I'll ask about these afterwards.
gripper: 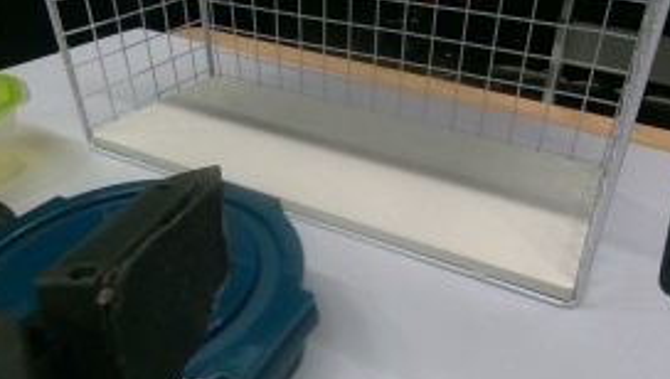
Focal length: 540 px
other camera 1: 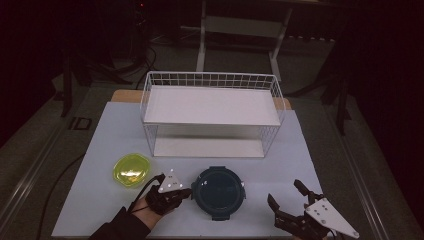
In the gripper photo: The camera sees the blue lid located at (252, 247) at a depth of 25.8 centimeters.
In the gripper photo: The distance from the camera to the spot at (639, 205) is 38.6 centimeters.
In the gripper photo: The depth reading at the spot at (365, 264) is 34.0 centimeters.
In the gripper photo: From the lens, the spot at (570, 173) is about 40.0 centimeters away.
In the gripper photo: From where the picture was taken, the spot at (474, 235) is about 34.2 centimeters away.
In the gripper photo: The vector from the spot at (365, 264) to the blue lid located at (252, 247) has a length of 10.3 centimeters.
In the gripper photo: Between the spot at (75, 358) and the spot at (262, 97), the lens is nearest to the spot at (75, 358).
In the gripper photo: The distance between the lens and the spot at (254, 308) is 22.4 centimeters.
